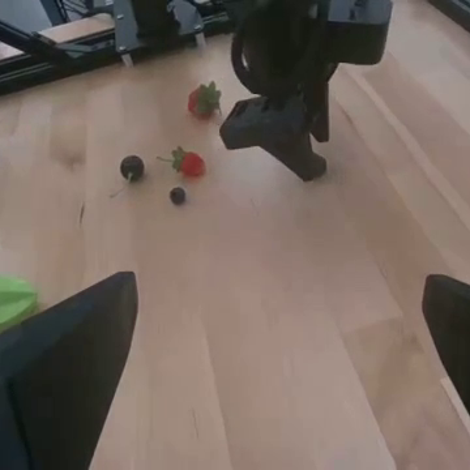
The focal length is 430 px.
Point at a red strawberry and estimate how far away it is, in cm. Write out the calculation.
Pixel: (204, 98)
Edge pixels: (191, 113), (217, 89)
Size in pixels = √((217 - 191)² + (113 - 89)²) = 35 px
Physical size ≈ 3.9 cm
Depth = focal length · physical size / size in pixels = 430 · 3.9 / 35 = 47.9 cm
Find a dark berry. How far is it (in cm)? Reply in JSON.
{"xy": [178, 193], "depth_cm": 40.4}
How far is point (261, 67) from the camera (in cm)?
32.0
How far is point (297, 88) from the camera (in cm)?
30.1
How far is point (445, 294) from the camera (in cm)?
9.6
